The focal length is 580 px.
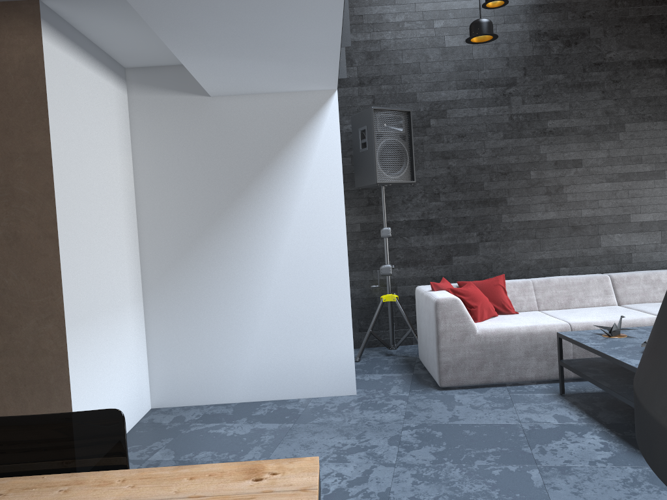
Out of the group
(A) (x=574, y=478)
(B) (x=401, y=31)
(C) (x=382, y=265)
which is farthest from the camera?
(B) (x=401, y=31)

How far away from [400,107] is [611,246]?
257 cm

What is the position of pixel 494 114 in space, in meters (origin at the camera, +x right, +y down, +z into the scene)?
(1.62, -1.36, 5.82)

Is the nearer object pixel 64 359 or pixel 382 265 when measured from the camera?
pixel 64 359

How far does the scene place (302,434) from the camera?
11.5 feet

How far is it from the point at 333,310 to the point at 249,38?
6.69 ft

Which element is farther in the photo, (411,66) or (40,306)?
(411,66)

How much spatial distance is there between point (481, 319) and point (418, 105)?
7.87 ft

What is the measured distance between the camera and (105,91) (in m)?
3.76

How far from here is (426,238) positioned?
5853 millimetres

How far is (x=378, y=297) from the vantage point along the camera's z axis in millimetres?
5867

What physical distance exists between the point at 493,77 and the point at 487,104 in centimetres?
27

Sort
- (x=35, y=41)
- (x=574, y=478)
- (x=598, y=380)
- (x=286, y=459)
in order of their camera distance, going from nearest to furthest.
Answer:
(x=286, y=459) < (x=574, y=478) < (x=35, y=41) < (x=598, y=380)

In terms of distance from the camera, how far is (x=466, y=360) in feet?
13.8

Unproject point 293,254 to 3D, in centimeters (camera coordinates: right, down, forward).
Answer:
(-29, 4, 423)

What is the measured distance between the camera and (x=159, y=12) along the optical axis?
2567 millimetres

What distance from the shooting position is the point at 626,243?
19.3 feet

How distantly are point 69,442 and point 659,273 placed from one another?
498 cm

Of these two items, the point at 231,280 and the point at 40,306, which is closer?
the point at 40,306

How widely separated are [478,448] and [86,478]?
2353mm

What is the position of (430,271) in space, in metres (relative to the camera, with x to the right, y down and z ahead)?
(0.99, 0.23, 5.86)

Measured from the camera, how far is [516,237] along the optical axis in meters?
5.86

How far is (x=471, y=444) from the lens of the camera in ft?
10.5
